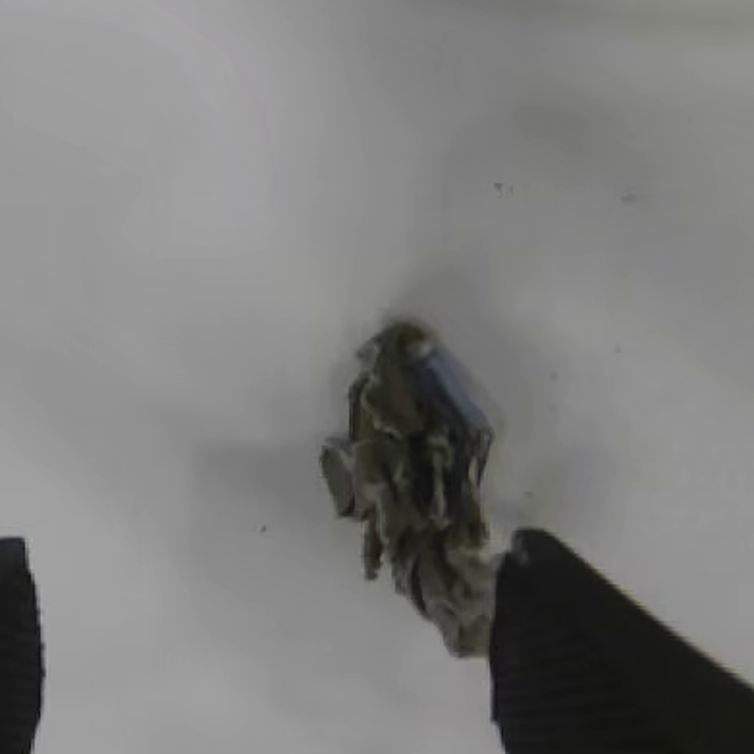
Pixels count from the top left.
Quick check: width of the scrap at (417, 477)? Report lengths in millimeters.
25mm.
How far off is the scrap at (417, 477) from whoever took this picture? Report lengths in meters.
0.143m.
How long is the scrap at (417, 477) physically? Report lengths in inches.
1.7in.
